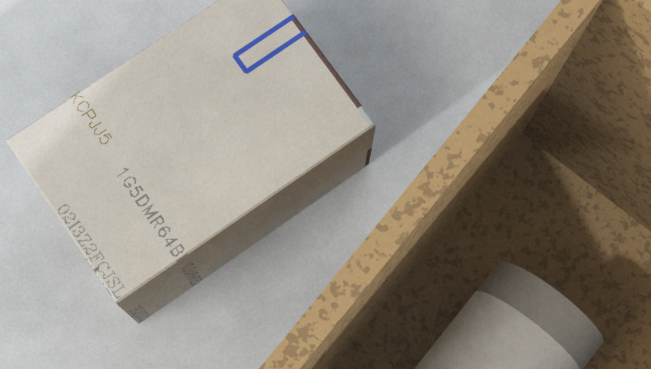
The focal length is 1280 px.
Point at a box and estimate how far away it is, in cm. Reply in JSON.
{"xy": [196, 149], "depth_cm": 47.7}
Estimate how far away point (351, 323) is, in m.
0.420
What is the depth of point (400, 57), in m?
0.553
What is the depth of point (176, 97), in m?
0.482
